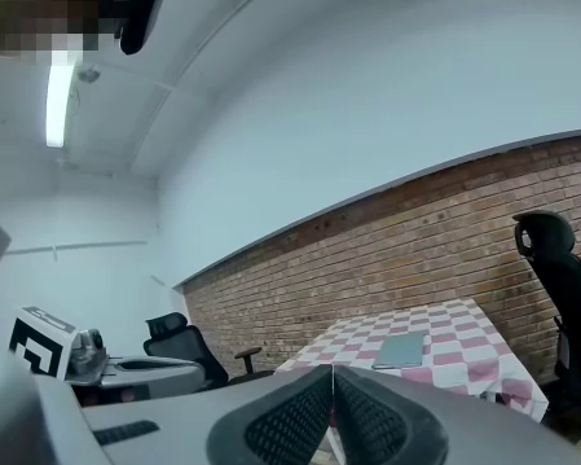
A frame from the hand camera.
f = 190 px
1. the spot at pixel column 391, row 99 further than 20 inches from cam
yes
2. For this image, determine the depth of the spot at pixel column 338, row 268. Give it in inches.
~46 inches
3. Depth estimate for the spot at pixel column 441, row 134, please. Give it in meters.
~0.74 meters
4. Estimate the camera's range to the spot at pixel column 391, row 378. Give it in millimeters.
~69 millimeters
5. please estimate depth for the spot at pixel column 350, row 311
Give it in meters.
~1.10 meters
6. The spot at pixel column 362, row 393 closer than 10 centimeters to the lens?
yes
